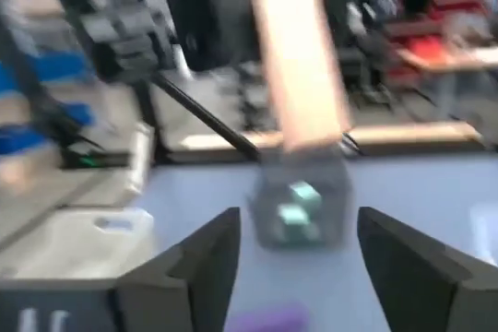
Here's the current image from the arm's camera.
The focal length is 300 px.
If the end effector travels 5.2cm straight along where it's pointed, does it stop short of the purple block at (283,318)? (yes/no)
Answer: yes
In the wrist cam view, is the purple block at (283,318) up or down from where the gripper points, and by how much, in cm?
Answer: Should be 19.2cm down.
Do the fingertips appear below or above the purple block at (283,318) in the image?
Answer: The fingertips appear above the purple block at (283,318) in the image.
